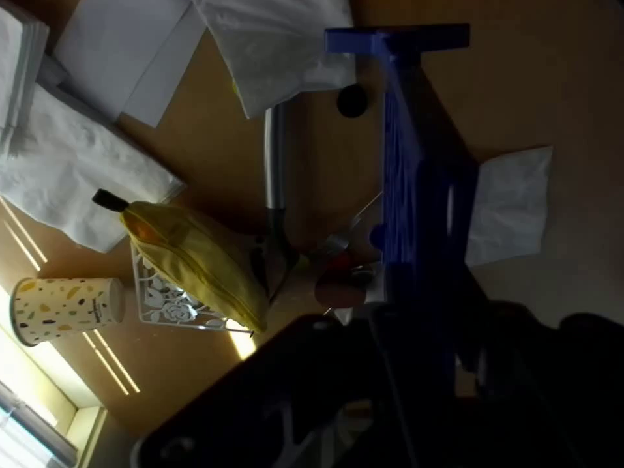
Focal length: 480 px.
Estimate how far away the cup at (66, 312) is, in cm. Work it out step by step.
Real size ≈ 7.0 cm
Opposite edges: (66, 279), (66, 334)
Size in pixels = 334 − 279 = 55 px
Distance = focal length × real size / size in pixels = 480 × 7.0 / 55 = 61.1 cm
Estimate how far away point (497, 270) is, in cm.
65.4
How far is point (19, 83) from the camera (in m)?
0.445
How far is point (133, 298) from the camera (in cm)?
67.5
